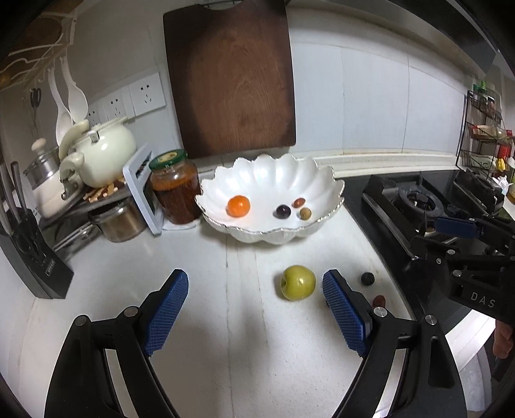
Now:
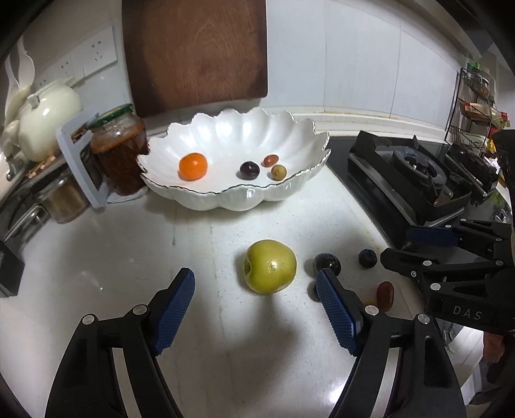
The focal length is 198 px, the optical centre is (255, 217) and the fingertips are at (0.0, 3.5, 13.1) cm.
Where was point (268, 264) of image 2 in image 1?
[297, 280]
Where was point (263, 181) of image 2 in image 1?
[294, 221]
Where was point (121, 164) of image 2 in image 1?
[179, 200]
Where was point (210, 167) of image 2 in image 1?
[252, 207]
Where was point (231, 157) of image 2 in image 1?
[267, 198]
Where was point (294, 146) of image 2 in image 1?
[317, 191]
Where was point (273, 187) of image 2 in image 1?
[302, 229]
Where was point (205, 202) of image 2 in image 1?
[253, 237]
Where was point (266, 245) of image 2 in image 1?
[296, 268]
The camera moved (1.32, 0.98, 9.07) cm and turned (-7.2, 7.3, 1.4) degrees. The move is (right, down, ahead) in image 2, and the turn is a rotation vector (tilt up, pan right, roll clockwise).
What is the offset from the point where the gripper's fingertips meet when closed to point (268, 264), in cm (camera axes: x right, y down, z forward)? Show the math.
Match in image 1: (297, 280)
Lens distortion: too large to triangulate
Depth by eye ≈ 15.3 cm
Right of the camera = (x - centre x) × depth / focal length = (268 - 255) × 15.3 / 198 = 1.0 cm
Down from the camera = (y - centre y) × depth / focal length = (264 - 217) × 15.3 / 198 = 3.6 cm
Offset = (right, down, depth) - fingertips = (1.0, 3.6, 15.3) - (0.0, 3.5, 13.1) = (1.0, 0.1, 2.2) cm
Is that point where the fingertips would close? no
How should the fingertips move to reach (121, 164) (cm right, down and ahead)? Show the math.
Match in image 1: (179, 200)
Lens distortion: too large to triangulate
Depth by eye ≈ 25.0 cm
Right of the camera ≈ -20.8 cm
Down from the camera ≈ -8.4 cm
Offset = (right, down, depth) - fingertips = (-20.8, -8.4, 25.0) - (0.0, 3.5, 13.1) = (-20.8, -11.9, 11.9) cm
Is that point where the fingertips would close? no
